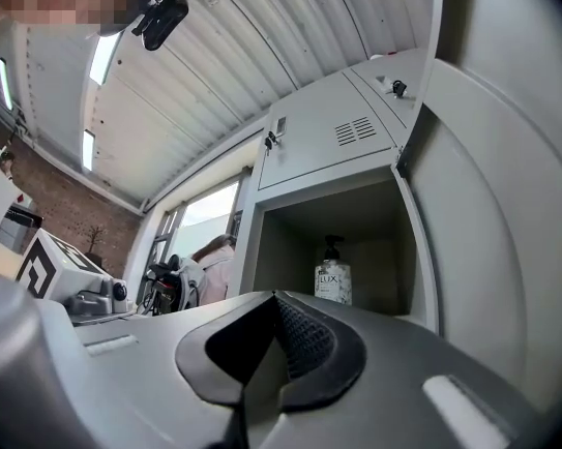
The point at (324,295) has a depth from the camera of 10.3 in.
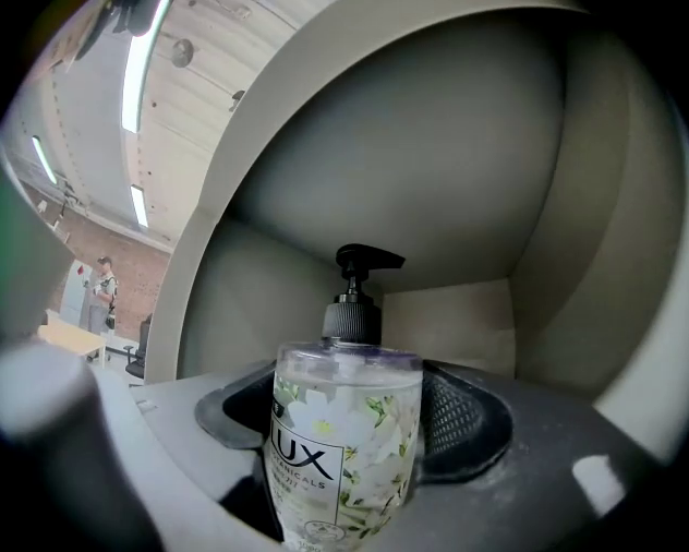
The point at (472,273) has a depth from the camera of 9.1 in.
